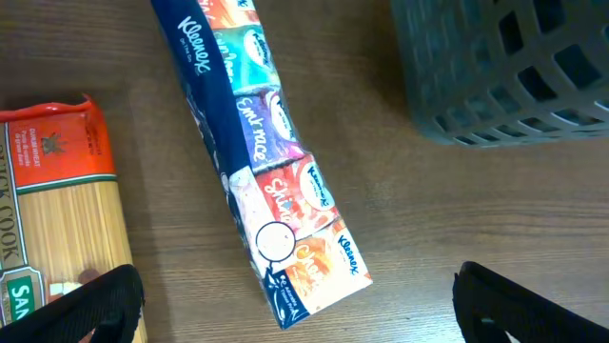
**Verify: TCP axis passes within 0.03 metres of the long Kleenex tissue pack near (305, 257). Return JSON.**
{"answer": false}

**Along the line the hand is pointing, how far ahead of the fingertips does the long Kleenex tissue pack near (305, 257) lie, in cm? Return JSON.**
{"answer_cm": 9.4}

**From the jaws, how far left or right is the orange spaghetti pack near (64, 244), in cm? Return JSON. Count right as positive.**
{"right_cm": -16.5}

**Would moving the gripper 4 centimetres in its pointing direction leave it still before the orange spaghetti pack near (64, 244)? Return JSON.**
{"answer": true}

